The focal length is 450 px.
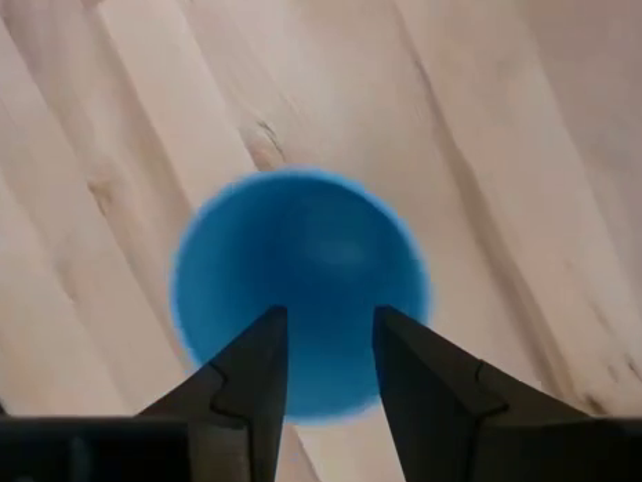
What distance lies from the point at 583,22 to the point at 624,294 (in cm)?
12.6

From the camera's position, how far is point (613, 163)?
211mm

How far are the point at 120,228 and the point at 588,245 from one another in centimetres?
24.1

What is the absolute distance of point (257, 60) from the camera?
220mm

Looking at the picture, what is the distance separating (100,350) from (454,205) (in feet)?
0.712

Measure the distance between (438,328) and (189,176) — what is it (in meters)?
0.152

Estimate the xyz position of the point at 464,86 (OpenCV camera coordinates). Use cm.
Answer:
(6.6, -7.2, 21.2)

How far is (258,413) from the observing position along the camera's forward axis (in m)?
0.066

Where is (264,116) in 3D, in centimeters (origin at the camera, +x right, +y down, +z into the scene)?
(-2.9, -6.2, 22.5)

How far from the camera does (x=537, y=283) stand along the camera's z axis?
8.84 inches

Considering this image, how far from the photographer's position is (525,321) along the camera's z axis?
0.229 meters

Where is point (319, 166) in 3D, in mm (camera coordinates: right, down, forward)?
(-1, -37, 226)

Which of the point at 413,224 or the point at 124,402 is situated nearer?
the point at 413,224

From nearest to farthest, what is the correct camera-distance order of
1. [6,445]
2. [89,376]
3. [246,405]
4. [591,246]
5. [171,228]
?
[6,445] < [246,405] < [591,246] < [171,228] < [89,376]

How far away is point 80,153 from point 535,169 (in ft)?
0.768

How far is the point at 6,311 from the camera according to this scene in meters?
0.262

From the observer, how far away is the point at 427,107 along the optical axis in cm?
21.6

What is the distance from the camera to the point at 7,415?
27.5cm

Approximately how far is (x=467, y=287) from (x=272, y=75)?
0.471 feet

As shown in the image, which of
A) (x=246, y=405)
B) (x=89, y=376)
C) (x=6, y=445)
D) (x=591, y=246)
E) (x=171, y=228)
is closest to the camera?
(x=6, y=445)

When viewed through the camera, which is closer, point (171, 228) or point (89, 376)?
point (171, 228)

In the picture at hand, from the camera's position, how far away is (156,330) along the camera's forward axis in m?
0.253

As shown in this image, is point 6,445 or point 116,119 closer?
point 6,445
